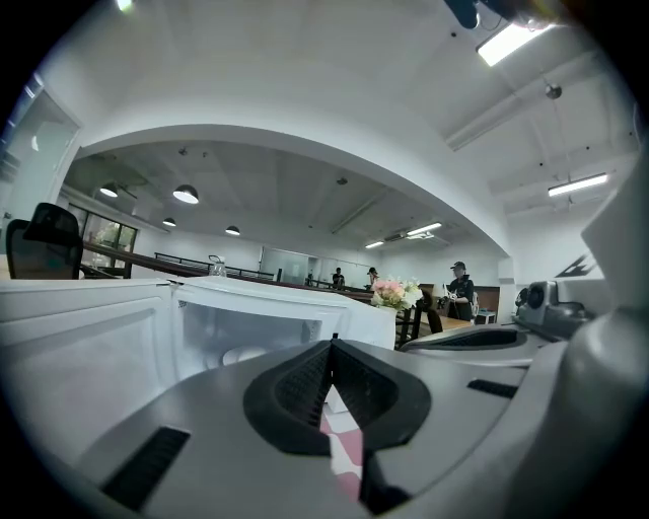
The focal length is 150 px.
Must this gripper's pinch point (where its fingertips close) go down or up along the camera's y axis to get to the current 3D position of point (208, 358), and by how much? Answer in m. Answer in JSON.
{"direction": "down", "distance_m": 0.192}

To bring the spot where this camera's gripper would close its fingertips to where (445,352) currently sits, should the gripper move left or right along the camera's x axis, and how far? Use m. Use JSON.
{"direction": "right", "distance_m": 0.062}

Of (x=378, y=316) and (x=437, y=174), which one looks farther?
(x=437, y=174)

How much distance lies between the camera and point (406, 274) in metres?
5.062

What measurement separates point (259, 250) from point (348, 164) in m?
4.650

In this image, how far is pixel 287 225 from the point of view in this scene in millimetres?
5180

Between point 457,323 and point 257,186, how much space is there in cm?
470.0

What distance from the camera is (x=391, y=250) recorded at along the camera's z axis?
5.476 m

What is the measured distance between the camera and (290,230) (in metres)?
5.205

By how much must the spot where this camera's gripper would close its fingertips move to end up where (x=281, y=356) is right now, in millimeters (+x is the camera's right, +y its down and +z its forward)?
(-34, 2, -30)

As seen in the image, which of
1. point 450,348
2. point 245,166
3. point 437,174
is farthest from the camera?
point 245,166

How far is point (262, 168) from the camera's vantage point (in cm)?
285.7

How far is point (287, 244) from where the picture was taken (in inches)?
203.78

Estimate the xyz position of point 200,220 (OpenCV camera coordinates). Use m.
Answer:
(-4.287, -1.448, 4.264)

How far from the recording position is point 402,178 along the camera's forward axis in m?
1.337

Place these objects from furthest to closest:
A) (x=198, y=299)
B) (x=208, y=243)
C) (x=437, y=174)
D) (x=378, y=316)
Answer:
(x=208, y=243)
(x=437, y=174)
(x=378, y=316)
(x=198, y=299)

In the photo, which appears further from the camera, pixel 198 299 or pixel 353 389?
pixel 198 299

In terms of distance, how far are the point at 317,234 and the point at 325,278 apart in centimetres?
158.3

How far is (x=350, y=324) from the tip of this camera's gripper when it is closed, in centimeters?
18.2

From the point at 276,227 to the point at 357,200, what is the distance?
289.4 cm

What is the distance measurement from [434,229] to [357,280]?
2962 mm

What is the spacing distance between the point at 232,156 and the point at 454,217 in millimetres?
4054

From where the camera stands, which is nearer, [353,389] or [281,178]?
[353,389]

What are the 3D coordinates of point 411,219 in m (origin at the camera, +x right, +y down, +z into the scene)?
(2.476, -1.261, 4.021)

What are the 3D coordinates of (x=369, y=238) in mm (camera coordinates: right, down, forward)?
(1606, -885, 5457)

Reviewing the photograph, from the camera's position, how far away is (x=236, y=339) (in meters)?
0.450

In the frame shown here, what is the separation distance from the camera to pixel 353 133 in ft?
3.964
